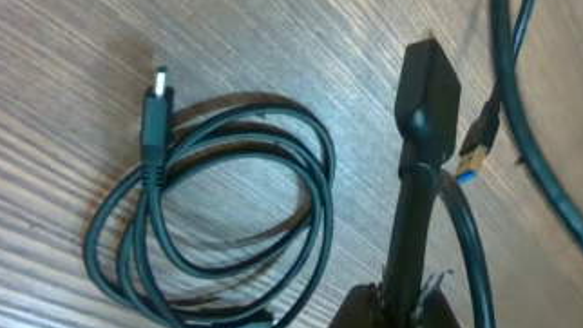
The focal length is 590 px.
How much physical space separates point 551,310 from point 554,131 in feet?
0.729

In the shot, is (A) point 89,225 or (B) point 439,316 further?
(A) point 89,225

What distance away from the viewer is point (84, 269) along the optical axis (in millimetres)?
303

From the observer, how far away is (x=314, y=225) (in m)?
0.342

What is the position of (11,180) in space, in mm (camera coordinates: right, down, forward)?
(-112, 6, 266)

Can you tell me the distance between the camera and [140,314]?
1.088 ft

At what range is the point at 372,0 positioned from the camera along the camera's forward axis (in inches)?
11.24

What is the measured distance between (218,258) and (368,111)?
4.45 inches

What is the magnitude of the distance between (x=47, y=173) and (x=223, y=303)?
12.9 centimetres

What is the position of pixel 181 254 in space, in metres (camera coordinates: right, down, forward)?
(-0.054, 0.046, 0.322)

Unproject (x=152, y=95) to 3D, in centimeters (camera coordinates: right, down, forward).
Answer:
(-5.4, -2.8, 24.9)

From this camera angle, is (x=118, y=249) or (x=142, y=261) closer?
(x=142, y=261)

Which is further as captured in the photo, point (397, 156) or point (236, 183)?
point (397, 156)

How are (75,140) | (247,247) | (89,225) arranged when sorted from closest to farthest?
(75,140) → (89,225) → (247,247)

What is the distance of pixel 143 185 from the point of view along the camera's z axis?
10.57 inches

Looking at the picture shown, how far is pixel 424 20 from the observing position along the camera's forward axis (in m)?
0.305

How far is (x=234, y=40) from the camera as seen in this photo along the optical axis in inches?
10.59

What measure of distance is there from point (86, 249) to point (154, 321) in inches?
2.48

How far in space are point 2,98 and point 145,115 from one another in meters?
0.052

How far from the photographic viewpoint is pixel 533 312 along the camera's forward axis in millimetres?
525

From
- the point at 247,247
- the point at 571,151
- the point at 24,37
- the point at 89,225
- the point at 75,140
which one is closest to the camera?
the point at 24,37

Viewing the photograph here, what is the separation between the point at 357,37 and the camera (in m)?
0.293

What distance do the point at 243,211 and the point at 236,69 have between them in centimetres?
8.2
